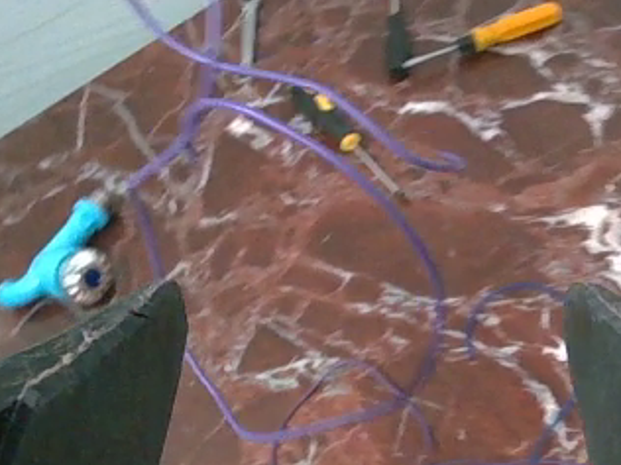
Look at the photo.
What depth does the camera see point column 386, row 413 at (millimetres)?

About 444 millimetres.

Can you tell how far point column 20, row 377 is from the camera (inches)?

About 4 inches.

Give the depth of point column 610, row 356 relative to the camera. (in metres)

About 0.12 metres.

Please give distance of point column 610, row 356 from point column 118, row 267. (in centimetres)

About 51 centimetres.

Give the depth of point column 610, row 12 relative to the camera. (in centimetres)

About 59 centimetres.

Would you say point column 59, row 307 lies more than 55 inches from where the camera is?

Nope.

